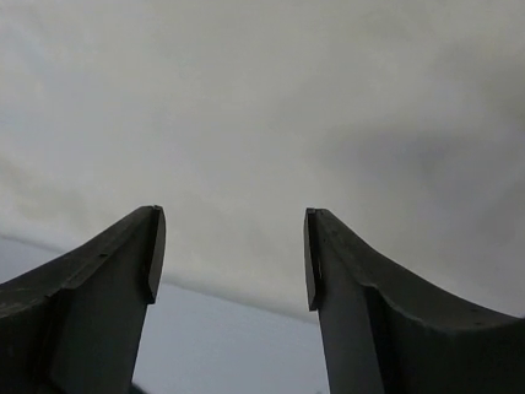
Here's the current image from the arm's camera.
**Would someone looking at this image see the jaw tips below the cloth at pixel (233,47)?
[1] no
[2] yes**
2

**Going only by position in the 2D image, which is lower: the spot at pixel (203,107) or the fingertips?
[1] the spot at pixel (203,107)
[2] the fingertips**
2

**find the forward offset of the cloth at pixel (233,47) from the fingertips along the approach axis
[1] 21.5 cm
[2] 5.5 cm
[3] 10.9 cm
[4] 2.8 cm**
3

